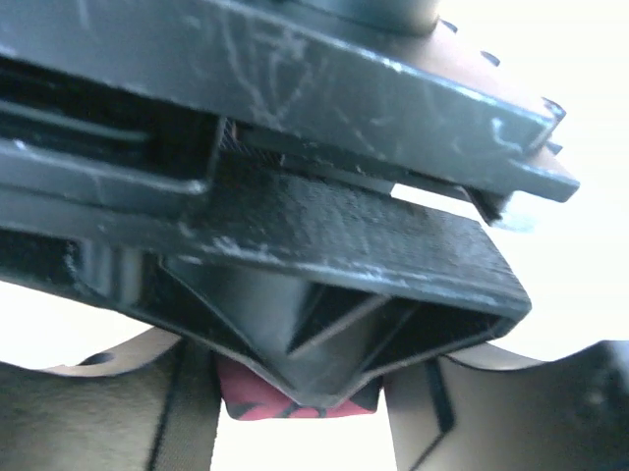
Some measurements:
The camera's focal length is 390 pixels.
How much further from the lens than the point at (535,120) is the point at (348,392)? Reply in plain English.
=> From the camera, the point at (348,392) is more distant than the point at (535,120) by 6.5 cm.
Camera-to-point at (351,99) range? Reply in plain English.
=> By my estimate, the point at (351,99) is 3.6 cm from the camera.
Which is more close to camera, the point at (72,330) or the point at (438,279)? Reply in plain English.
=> In the comparison between the point at (72,330) and the point at (438,279), the closer to the camera is the point at (438,279).
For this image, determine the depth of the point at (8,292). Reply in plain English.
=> The camera is separated from the point at (8,292) by 15.3 cm.
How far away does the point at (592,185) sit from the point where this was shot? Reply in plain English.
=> The scene depth at the point at (592,185) is 15.0 cm.
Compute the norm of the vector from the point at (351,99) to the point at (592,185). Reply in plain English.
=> Taking depth into account, the point at (351,99) and the point at (592,185) are 15.5 cm apart.
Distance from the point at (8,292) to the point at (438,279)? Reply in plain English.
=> The distance separating the point at (438,279) and the point at (8,292) is roughly 17.2 cm.
